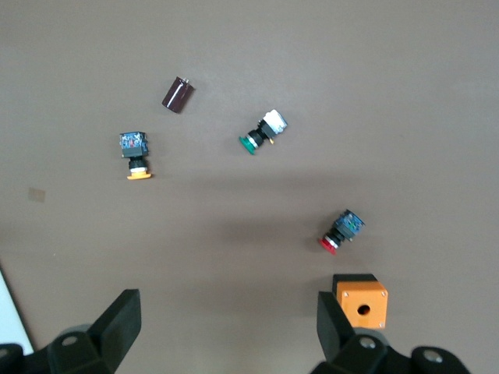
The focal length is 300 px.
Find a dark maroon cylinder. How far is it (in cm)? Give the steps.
Location: (181, 89)
Edge pixels: (169, 108), (187, 79)
Size in the image = √((187 − 169)² + (108 − 79)²) = 34 px
Real size ≈ 5.5 cm
Depth = focal length × real size / size in the image = 300 × 5.5 / 34 = 48.5 cm
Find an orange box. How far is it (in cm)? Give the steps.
Location: (362, 300)
Edge pixels: (362, 281), (362, 326)
Size in the image = 326 − 281 = 45 px
Real size ≈ 7.6 cm
Depth = focal length × real size / size in the image = 300 × 7.6 / 45 = 50.7 cm
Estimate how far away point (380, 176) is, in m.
0.529
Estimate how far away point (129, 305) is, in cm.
13.5
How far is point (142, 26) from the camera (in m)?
0.487
